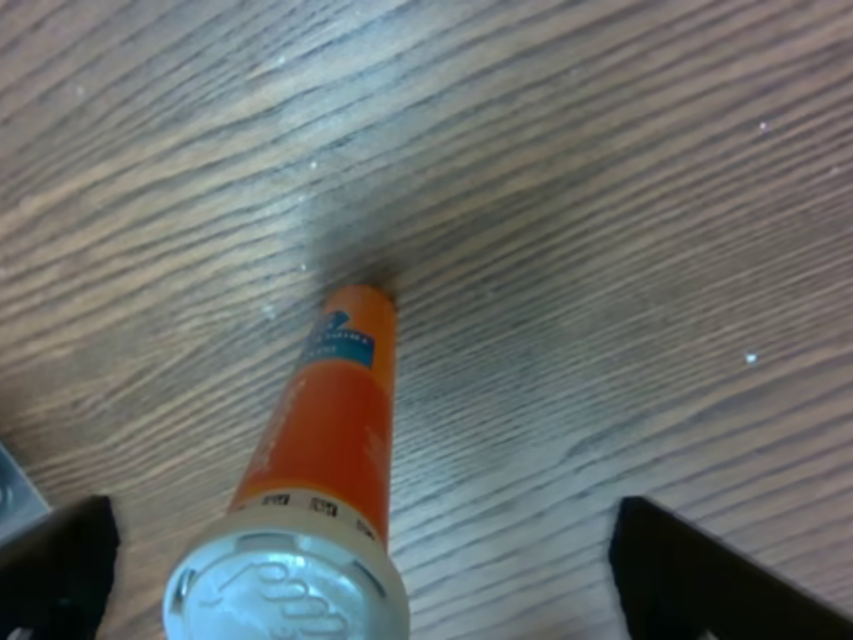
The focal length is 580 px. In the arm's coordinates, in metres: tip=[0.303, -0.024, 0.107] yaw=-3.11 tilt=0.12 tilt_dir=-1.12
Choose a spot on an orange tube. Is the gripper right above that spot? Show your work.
Orange tube: pixel (322, 454)
Spot straight below the gripper: (354, 529)
Gap right in the picture ~ -0.006 m
Gap up in the picture ~ 0.010 m
Picture right, in the arm's axes = (cos(yaw), sin(yaw)) = (cos(-3.11), sin(-3.11)) = (-1.000, -0.032)
Picture up, in the arm's axes = (-sin(yaw), cos(yaw)) = (0.032, -1.000)
Move = gap right * picture right + gap up * picture up = -0.006 * (-1.000, -0.032) + 0.010 * (0.032, -1.000) = (0.006, -0.010) m
Target = tip + move = (0.303, -0.024) + (0.006, -0.010) = (0.309, -0.034) m
Distance to move = sqrt(0.006**2 + (-0.010)**2) = 0.012 m
Lined up (within 0.02 m)? 0.012 < 0.02, so yes
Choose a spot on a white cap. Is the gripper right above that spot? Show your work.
White cap: pixel (283, 576)
Spot straight below the gripper: (354, 529)
Gap right in the picture ~ -0.009 m
Gap up in the picture ~ 0.006 m (measured parallel to the ground, though from here the point appears below the landing spot)
Picture right, in the arm's axes = (cos(yaw), sin(yaw)) = (cos(-3.11), sin(-3.11)) = (-1.000, -0.032)
Picture up, in the arm's axes = (-sin(yaw), cos(yaw)) = (0.032, -1.000)
Move = gap right * picture right + gap up * picture up = -0.009 * (-1.000, -0.032) + 0.006 * (0.032, -1.000) = (0.009, -0.006) m
Target = tip + move = (0.303, -0.024) + (0.009, -0.006) = (0.312, -0.030) m
Distance to move = sqrt(0.009**2 + (-0.006)**2) = 0.011 m
Lined up (within 0.02 m)? 0.011 < 0.02, so yes
